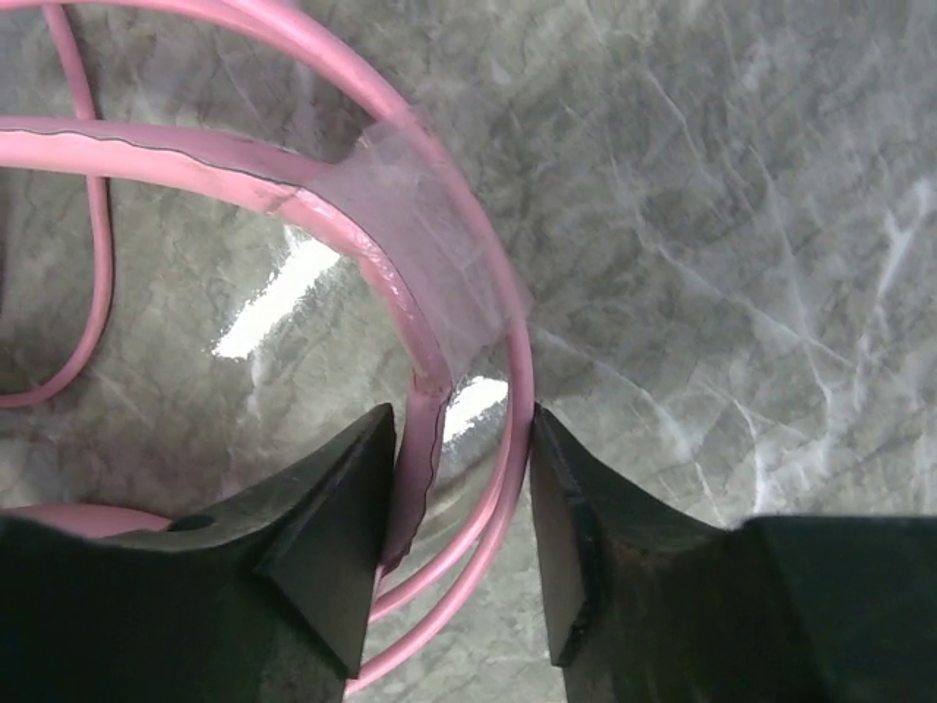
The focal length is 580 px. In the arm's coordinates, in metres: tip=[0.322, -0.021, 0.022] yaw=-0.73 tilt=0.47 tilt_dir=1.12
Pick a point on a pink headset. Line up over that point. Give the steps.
Pink headset: pixel (396, 208)
Spot straight below the gripper: (458, 420)
Gap right in the picture ≈ -0.007 m
Gap up in the picture ≈ 0.058 m
Picture right, in the arm's axes = (cos(yaw), sin(yaw)) = (cos(-0.73), sin(-0.73)) = (0.745, -0.667)
Picture up, in the arm's axes = (-sin(yaw), cos(yaw)) = (0.667, 0.745)
Move = gap right * picture right + gap up * picture up = -0.007 * (0.745, -0.667) + 0.058 * (0.667, 0.745) = (0.033, 0.048) m
New position = tip + move = (0.322, -0.021) + (0.033, 0.048) = (0.355, 0.027) m
Distance to move = sqrt(0.033^2 + 0.048^2) = 0.058 m
Lined up before moving (within 0.02 m)? 0.058 >= 0.02, so no
